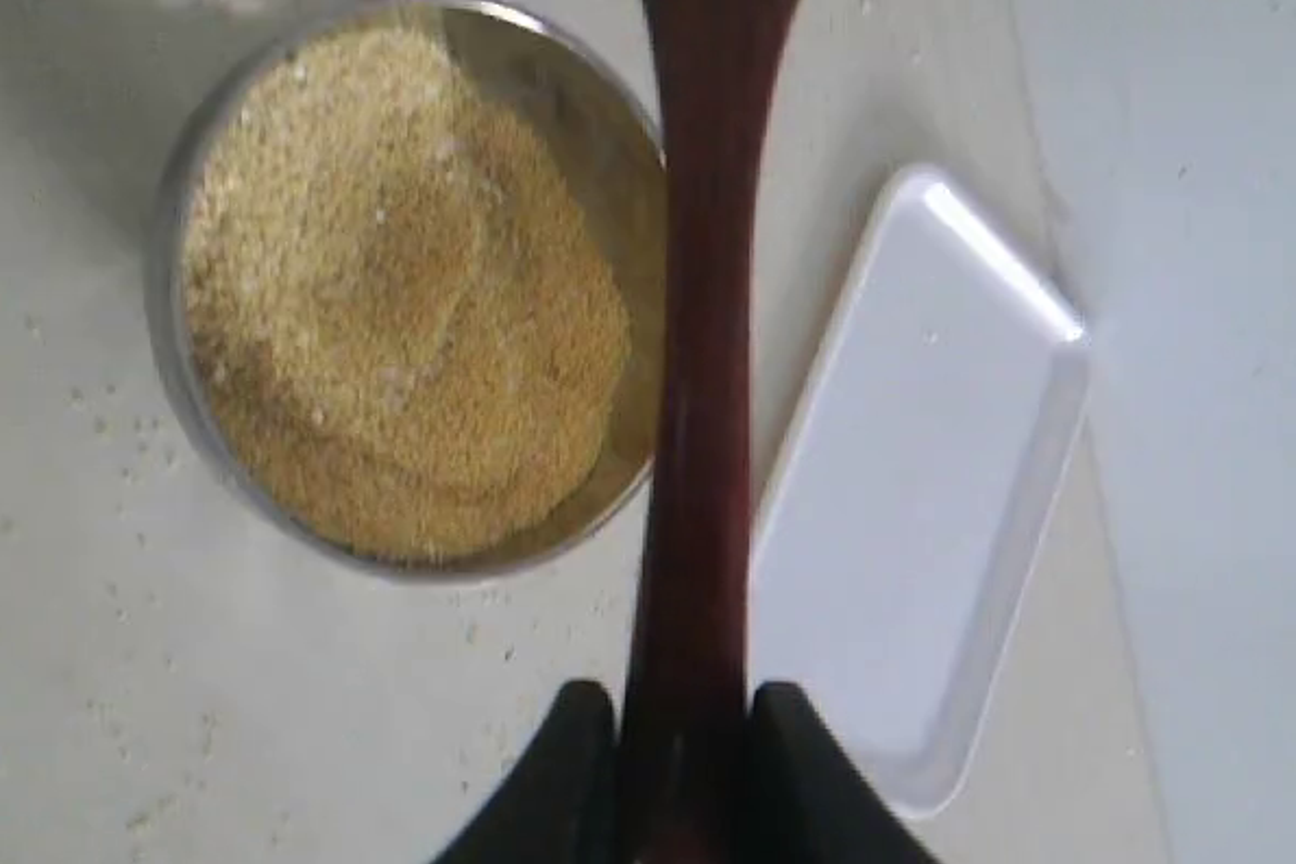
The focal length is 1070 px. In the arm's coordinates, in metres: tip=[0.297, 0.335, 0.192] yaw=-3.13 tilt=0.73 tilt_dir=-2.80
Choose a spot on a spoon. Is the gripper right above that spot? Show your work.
Spoon: pixel (717, 46)
Going straight down, the gripper lands at: (152, 506)
Gap right in the picture: about -0.002 m
Gap up in the picture: about 0.075 m
Picture right, in the arm's axes = (cos(yaw), sin(yaw)) = (cos(-3.13), sin(-3.13)) = (-1.000, -0.012)
Picture up, in the arm's axes = (-sin(yaw), cos(yaw)) = (0.012, -1.000)
Move = gap right * picture right + gap up * picture up = -0.002 * (-1.000, -0.012) + 0.075 * (0.012, -1.000) = (0.003, -0.075) m
New position = tip + move = (0.297, 0.335) + (0.003, -0.075) = (0.300, 0.260) m
Distance to move = sqrt(0.003^2 + (-0.075)^2) = 0.075 m
Lined up (within 0.02 m)? 0.075 >= 0.02, so no
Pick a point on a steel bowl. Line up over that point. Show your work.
Steel bowl: pixel (523, 62)
Going straight down, the gripper lands at: (152, 506)
Gap right in the picture: about 0.073 m
Gap up in the picture: about 0.110 m
Picture right, in the arm's axes = (cos(yaw), sin(yaw)) = (cos(-3.13), sin(-3.13)) = (-1.000, -0.012)
Picture up, in the arm's axes = (-sin(yaw), cos(yaw)) = (0.012, -1.000)
Move = gap right * picture right + gap up * picture up = 0.073 * (-1.000, -0.012) + 0.110 * (0.012, -1.000) = (-0.072, -0.111) m
New position = tip + move = (0.297, 0.335) + (-0.072, -0.111) = (0.225, 0.224) m
Distance to move = sqrt((-0.072)^2 + (-0.111)^2) = 0.132 m
Lined up already (within 0.02 m)? 0.132 >= 0.02, so no
